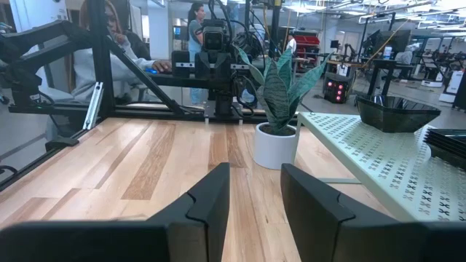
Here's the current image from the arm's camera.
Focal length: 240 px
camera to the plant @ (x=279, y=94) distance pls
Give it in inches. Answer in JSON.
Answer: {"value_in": 17.2}
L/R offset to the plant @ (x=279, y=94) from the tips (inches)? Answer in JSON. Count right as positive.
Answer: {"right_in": 2.9}
